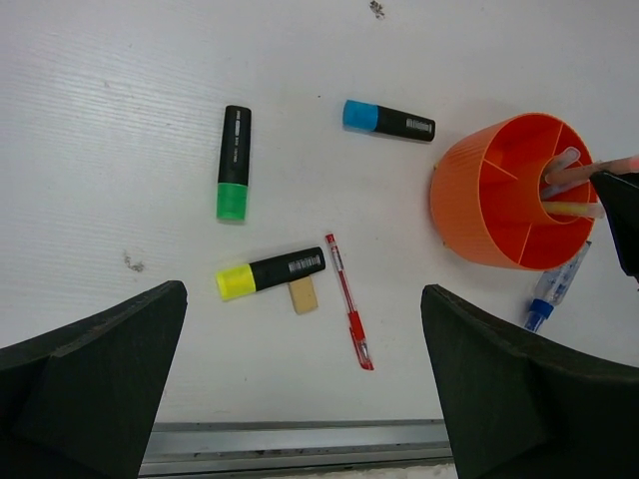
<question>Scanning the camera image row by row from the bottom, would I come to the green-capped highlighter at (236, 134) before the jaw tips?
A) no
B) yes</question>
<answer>A</answer>
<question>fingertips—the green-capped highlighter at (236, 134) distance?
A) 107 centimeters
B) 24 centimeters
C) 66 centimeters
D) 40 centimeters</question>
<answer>B</answer>
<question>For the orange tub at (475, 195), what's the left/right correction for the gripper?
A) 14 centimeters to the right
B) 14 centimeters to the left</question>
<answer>A</answer>
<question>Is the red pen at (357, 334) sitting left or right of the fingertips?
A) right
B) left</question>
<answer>A</answer>
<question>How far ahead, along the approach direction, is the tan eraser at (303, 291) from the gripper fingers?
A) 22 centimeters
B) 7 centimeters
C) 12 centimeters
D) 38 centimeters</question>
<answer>C</answer>
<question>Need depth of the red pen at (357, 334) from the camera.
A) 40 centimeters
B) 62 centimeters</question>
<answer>A</answer>
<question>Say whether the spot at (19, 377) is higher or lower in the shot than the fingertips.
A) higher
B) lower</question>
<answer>B</answer>
